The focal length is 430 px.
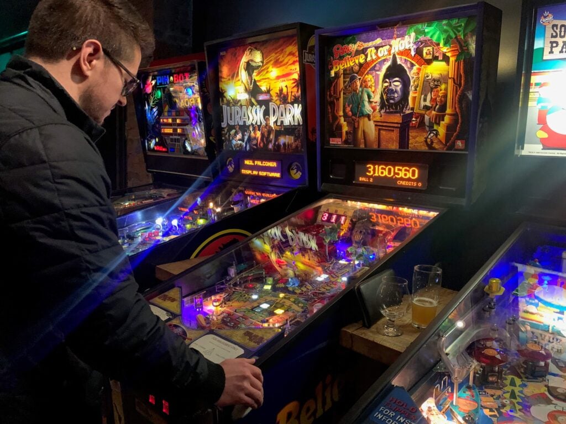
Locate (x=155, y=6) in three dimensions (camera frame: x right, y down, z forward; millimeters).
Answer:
(-1110, -1781, 3695)

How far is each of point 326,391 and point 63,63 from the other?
4.52ft

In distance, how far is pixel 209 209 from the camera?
3.09 meters

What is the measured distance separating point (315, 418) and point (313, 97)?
1802 mm

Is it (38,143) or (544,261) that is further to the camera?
(544,261)

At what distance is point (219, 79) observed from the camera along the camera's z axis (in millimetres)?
2982

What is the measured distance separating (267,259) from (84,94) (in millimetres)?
1299

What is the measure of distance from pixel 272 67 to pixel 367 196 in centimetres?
104

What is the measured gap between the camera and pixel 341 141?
2312 mm

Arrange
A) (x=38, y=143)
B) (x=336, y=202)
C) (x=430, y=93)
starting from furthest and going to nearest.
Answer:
(x=336, y=202) → (x=430, y=93) → (x=38, y=143)

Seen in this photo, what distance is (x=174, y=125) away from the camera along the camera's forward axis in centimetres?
357

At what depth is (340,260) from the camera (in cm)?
218

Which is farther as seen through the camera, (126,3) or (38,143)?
(126,3)

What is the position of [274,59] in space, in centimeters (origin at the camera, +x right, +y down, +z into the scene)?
(-5, -94, 262)

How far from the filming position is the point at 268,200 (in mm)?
2613

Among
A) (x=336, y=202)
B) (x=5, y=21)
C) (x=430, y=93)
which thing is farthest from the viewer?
(x=5, y=21)

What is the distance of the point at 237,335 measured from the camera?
1.50 metres

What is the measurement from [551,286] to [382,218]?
82 cm

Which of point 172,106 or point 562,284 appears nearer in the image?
point 562,284

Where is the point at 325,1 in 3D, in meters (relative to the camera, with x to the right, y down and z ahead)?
(0.29, -1.43, 2.88)

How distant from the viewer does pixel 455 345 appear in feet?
4.56

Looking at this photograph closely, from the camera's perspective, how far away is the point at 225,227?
249cm

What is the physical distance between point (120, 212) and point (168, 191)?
0.82m
